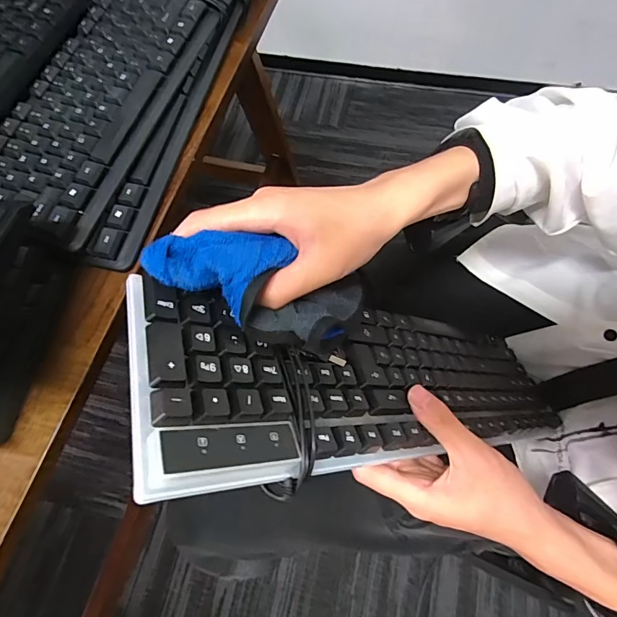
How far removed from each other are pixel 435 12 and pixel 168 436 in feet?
4.062

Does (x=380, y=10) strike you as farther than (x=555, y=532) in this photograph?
Yes

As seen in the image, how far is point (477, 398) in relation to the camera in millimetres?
358

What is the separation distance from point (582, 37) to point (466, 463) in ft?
4.149

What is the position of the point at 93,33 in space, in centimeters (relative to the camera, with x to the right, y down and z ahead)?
(-21.4, -27.5, 39.9)

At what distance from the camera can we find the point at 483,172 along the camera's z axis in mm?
285

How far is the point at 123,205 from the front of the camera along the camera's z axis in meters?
0.361

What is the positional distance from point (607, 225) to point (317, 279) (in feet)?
0.859

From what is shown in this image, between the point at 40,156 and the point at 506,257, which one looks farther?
the point at 506,257

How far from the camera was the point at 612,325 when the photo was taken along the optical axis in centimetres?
38.9

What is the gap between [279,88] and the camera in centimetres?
150.1

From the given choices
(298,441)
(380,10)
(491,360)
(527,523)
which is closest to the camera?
(298,441)

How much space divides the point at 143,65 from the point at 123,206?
0.141 m

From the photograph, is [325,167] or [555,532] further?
[325,167]

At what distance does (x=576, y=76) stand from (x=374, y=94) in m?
0.613

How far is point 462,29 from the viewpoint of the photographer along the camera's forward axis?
3.465 feet

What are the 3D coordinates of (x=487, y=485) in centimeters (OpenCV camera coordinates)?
(11.8, 11.5, 27.3)

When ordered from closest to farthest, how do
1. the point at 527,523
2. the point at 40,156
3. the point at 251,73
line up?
the point at 527,523 → the point at 40,156 → the point at 251,73

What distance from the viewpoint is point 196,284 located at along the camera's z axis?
23.1 centimetres

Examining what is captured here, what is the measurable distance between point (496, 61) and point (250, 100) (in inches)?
35.30

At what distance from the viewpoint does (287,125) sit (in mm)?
1331

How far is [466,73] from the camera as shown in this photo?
1236mm

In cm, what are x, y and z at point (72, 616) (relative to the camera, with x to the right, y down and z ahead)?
(-49.4, 64.4, 93.5)
